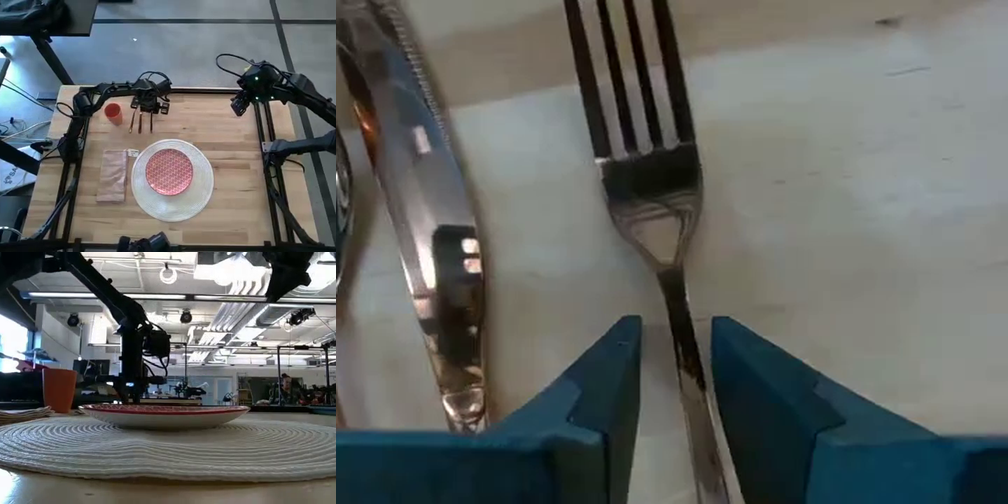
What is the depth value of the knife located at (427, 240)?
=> 0.101 m.
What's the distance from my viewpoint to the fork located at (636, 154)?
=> It's 0.099 m away.
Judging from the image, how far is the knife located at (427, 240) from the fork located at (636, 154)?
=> Around 0.053 m.
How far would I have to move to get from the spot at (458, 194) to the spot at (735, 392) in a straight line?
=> About 0.074 m, straight-line.
